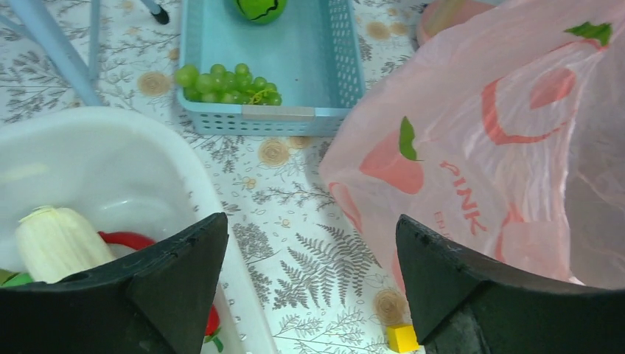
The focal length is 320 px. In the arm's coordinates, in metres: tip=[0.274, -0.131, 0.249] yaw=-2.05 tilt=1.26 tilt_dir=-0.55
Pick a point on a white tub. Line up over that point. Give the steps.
White tub: at (94, 160)
Going straight down, the gripper lands at: (269, 271)
Error right in the image ≈ -0.163 m
Error up in the image ≈ 0.079 m
Image right, in the arm's axes = (cos(yaw), sin(yaw)) = (cos(-2.05), sin(-2.05)) = (-0.461, -0.887)
Image up, in the arm's axes = (-sin(yaw), cos(yaw)) = (0.887, -0.461)
Move = error right · image right + error up · image up = -0.163 · (-0.461, -0.887) + 0.079 · (0.887, -0.461) = (0.145, 0.108) m
New position = tip + move = (0.274, -0.131) + (0.145, 0.108) = (0.419, -0.023) m
Length of the move = √(0.145² + 0.108²) = 0.181 m
Lined up before the move (within 0.02 m)? 0.181 ≥ 0.02, so no
